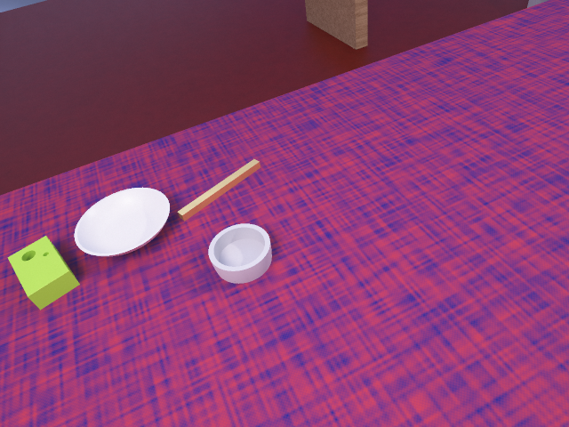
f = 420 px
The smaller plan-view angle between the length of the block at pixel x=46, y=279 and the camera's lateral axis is 48°.
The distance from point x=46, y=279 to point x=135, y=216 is 4.3 inches.
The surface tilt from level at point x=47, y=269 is 0°.
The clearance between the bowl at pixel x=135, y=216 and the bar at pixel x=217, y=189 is 0.4 inches.
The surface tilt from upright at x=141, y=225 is 90°.
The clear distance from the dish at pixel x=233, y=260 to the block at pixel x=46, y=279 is 5.2 inches.
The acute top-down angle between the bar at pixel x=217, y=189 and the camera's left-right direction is 45°.
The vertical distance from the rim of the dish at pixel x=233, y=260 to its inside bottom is 0.6 inches.
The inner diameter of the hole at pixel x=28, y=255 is 0.5 inches.
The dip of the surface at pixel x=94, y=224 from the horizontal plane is 41°.
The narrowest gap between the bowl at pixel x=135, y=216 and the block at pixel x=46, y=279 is 0.7 inches.
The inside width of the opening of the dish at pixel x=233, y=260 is 1.9 inches.
